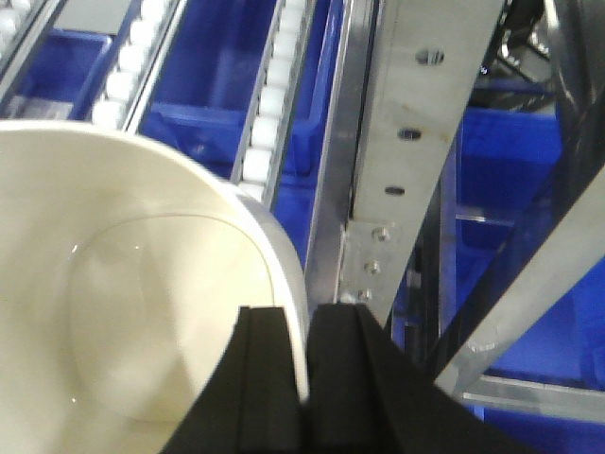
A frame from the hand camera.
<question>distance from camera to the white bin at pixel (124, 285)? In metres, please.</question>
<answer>0.178</answer>
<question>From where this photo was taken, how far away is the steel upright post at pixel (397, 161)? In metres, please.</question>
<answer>0.273</answer>
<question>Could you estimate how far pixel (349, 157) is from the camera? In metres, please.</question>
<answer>0.368</answer>
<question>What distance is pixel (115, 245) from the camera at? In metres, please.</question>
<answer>0.176</answer>
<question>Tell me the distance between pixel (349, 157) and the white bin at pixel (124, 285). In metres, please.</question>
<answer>0.228</answer>
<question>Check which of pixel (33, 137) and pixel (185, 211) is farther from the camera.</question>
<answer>pixel (185, 211)</answer>
